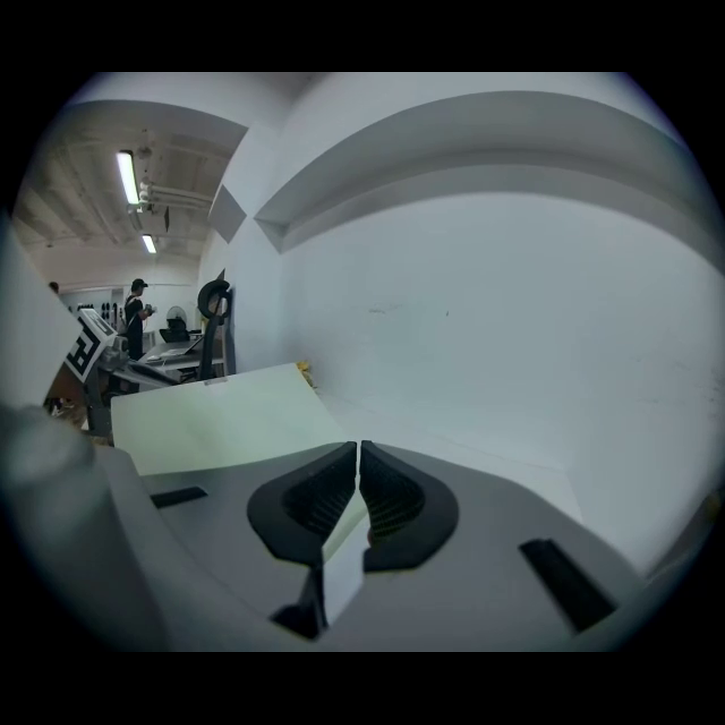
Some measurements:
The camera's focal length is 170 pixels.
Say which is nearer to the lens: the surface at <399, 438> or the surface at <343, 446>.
surface at <343, 446>
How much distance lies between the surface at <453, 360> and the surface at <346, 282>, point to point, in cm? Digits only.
37.7
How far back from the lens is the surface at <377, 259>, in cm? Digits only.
42.5
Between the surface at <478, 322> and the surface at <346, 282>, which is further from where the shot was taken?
surface at <346, 282>
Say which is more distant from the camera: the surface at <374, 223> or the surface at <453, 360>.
surface at <374, 223>
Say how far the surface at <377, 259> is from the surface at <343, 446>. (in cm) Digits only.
46.1
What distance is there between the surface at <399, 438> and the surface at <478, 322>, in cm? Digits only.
32.6
